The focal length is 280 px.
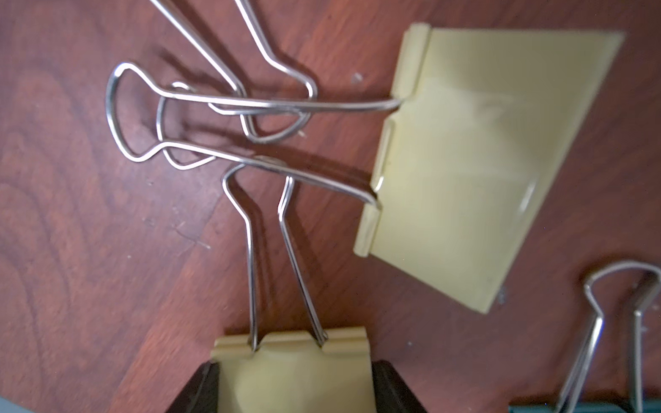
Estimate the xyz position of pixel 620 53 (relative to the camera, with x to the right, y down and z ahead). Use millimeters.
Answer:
(64, -31, 73)

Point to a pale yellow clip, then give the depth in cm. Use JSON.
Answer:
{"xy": [292, 390], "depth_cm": 8.3}

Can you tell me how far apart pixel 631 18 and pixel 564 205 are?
0.040 m

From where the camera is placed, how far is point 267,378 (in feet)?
0.276

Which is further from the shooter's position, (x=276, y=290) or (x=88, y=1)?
(x=276, y=290)

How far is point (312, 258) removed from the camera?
0.282ft

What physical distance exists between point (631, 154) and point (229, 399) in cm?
12.5

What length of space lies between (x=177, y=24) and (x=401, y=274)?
0.279ft

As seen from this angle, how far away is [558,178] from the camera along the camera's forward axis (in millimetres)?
82

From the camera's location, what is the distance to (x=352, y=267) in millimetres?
88

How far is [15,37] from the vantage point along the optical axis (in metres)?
0.062

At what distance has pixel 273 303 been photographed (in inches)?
3.58

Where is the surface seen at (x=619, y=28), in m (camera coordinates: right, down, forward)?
(0.062, -0.036, 0.071)

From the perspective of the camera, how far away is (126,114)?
69 millimetres

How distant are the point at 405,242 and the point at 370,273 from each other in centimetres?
2.1

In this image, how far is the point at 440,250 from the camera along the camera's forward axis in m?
0.069

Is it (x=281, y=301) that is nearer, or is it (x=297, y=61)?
(x=297, y=61)
